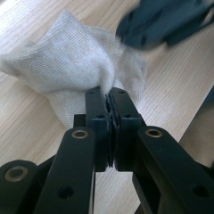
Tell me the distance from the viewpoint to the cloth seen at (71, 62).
8.1 centimeters
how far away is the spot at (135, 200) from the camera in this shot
14.9 centimeters
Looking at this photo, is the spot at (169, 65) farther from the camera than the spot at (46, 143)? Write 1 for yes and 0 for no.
1
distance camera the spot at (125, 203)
14.6 centimeters
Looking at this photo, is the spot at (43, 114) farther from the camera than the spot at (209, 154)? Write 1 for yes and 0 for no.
0
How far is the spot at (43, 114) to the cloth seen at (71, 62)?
5.9 centimeters
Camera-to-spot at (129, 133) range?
7.4 centimeters
